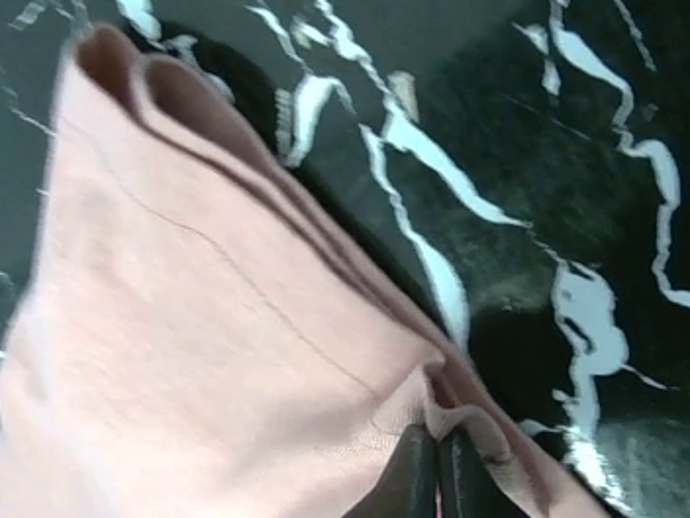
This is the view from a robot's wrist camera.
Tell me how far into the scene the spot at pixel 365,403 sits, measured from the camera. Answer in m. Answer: 0.162 m
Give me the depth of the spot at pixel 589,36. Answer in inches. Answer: 4.3 in
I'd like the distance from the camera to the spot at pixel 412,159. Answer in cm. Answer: 13.7 cm
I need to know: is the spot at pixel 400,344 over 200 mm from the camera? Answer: no
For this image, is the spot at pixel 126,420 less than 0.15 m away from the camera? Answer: no
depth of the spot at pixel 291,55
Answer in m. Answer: 0.146 m
